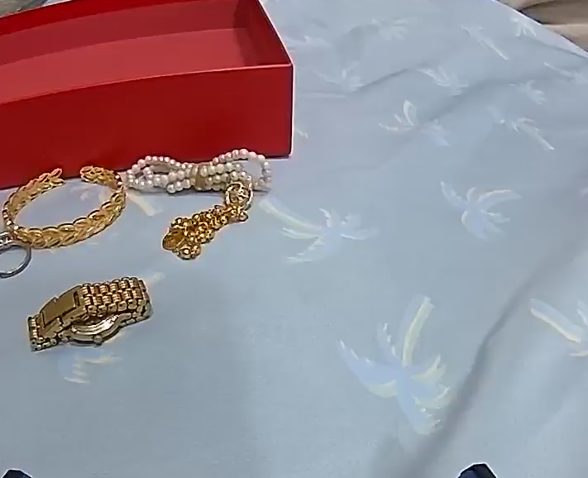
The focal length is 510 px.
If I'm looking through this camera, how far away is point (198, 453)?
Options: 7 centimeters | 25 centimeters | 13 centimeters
13 centimeters
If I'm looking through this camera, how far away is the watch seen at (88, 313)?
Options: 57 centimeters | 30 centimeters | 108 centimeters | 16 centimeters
16 centimeters
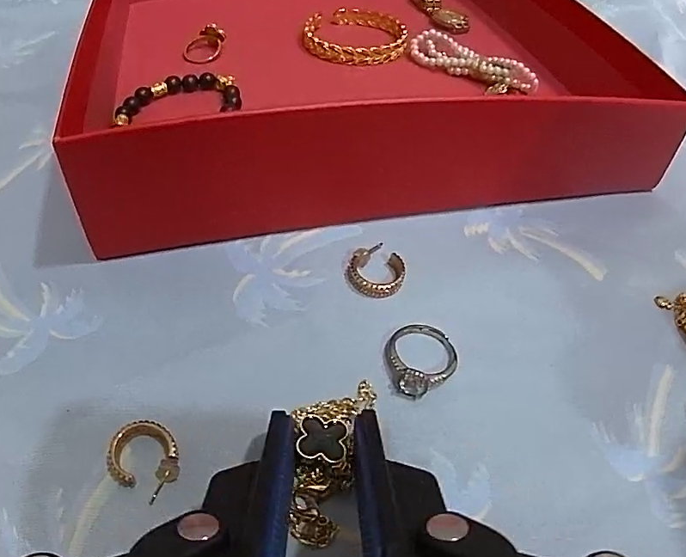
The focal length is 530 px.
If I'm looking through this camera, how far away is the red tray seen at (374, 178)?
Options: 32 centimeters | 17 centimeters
17 centimeters
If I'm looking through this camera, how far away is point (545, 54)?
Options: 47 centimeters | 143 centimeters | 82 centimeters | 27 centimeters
27 centimeters
